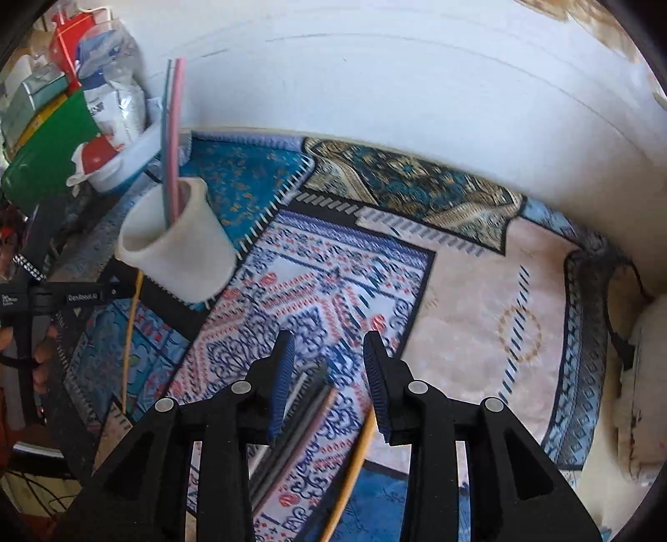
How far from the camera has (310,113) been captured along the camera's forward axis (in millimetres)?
259

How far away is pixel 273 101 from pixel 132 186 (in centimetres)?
25.9

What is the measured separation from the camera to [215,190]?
32.1 cm

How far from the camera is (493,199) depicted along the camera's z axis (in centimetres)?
20.3

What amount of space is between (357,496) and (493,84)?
0.349 m

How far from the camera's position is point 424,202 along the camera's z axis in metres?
0.268

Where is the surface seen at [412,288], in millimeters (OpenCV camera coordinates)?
(77, 12, 221)

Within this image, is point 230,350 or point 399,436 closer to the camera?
point 399,436

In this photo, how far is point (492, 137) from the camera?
0.179 meters

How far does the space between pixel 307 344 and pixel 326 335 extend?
1.8cm

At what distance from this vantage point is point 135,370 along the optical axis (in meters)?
0.207

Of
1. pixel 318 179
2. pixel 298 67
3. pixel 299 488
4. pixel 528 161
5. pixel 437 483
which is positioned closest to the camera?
pixel 437 483

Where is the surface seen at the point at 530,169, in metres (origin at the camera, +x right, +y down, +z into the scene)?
(0.201, -0.103, 0.177)

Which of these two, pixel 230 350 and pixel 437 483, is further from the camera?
pixel 230 350

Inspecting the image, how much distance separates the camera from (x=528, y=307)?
0.639 ft

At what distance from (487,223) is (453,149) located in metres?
0.093

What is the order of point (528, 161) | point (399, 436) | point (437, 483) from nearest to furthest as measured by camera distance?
point (437, 483) < point (399, 436) < point (528, 161)

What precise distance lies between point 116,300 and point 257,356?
224 mm

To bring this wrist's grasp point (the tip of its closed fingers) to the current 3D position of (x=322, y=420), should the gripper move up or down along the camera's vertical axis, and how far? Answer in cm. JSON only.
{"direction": "down", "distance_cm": 7.5}

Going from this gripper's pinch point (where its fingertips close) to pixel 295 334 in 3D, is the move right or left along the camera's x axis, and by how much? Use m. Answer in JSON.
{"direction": "left", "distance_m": 0.027}

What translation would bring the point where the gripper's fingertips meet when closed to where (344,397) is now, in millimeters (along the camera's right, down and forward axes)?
(14, 58, 55)

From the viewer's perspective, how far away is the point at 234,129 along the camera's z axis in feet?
1.050

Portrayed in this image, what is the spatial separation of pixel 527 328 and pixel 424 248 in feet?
0.434

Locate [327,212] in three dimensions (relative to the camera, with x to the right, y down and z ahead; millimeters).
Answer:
(2, -68, 275)

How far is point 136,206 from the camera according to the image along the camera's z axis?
0.625 ft

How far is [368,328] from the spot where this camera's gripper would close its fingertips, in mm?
87

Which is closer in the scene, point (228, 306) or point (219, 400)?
point (219, 400)
